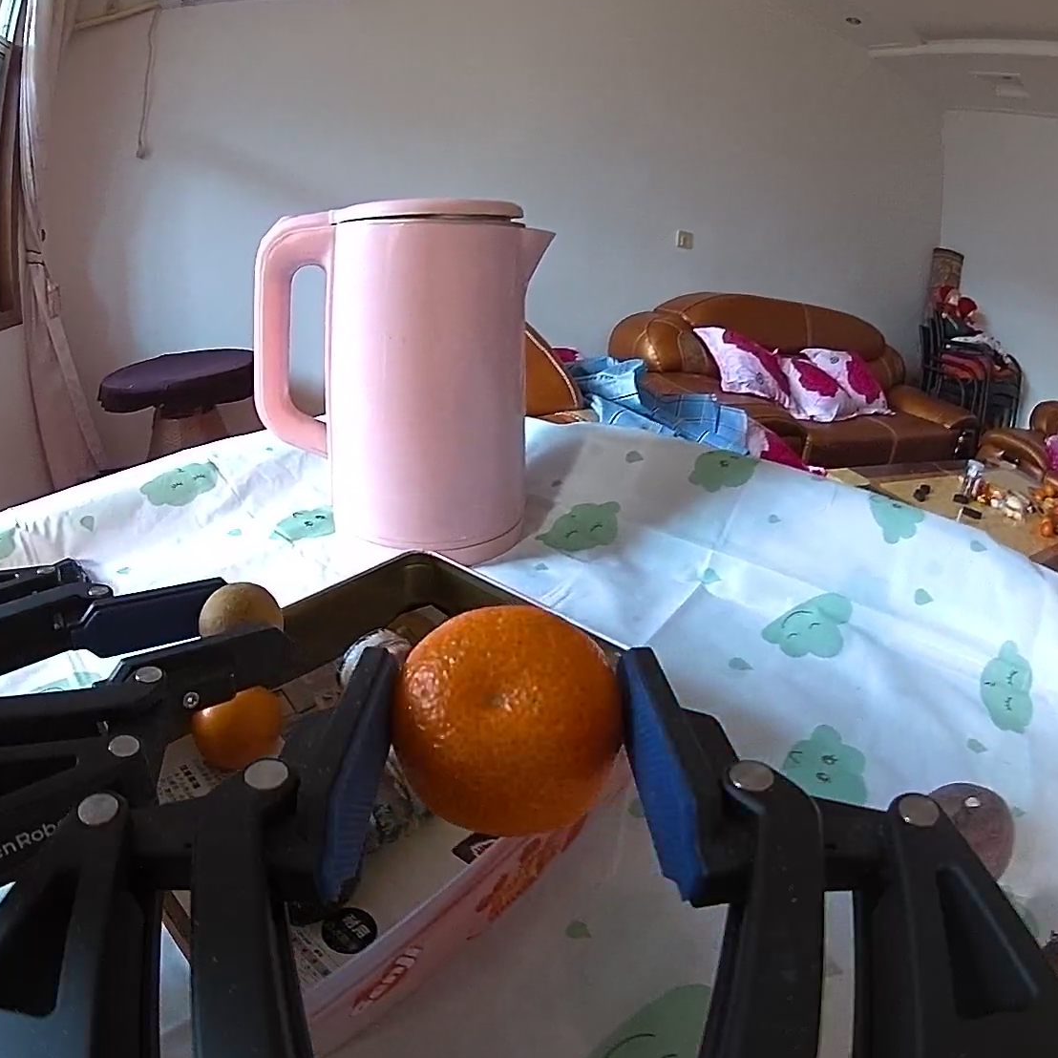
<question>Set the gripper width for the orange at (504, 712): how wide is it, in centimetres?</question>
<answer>4.2 cm.</answer>
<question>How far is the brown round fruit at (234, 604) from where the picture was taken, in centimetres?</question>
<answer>16.4 cm.</answer>
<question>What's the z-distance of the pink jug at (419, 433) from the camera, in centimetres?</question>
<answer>34.9 cm.</answer>
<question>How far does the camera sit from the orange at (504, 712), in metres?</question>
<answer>0.098 m.</answer>
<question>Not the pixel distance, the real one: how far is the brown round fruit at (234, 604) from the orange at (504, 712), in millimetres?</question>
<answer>106 mm.</answer>
